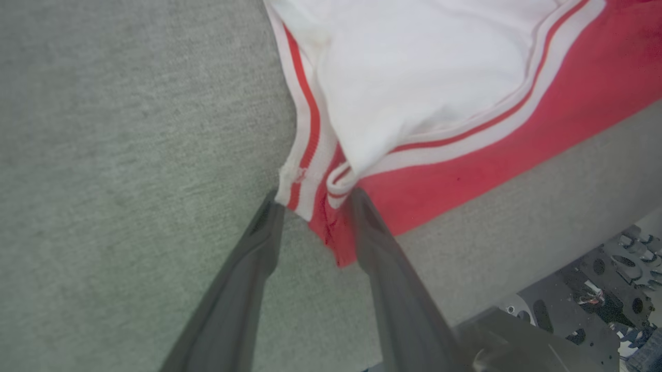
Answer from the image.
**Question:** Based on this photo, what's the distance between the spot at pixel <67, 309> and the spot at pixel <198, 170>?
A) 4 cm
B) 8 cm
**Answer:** B

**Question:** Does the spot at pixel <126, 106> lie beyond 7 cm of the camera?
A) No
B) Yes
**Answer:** B

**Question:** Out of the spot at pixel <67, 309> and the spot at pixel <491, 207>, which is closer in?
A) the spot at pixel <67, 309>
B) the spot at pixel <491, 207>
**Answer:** A

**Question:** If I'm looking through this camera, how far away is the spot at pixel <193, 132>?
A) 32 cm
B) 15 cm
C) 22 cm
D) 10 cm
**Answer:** D

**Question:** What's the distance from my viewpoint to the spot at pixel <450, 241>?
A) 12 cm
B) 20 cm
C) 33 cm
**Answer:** A

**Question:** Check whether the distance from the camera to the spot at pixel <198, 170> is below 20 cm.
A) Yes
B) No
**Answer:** A

